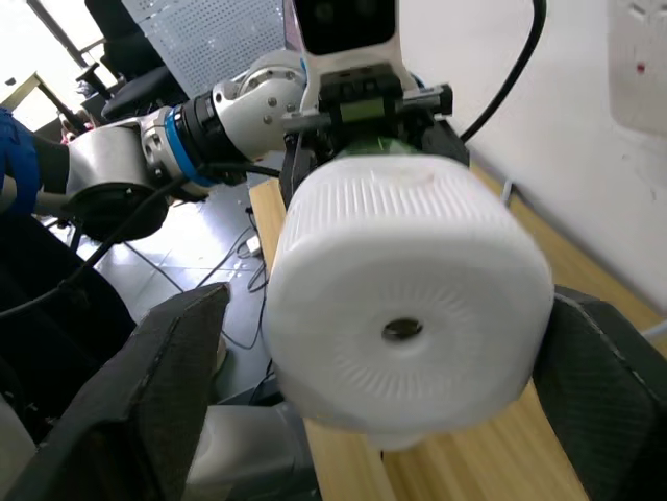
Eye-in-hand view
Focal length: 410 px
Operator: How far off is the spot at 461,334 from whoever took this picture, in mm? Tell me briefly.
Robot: Somewhere near 84 millimeters.
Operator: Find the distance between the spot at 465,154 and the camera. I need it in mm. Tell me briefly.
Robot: 161 millimeters, roughly.
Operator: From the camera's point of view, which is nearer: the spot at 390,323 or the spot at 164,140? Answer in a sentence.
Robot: The nearer one is the spot at 390,323.
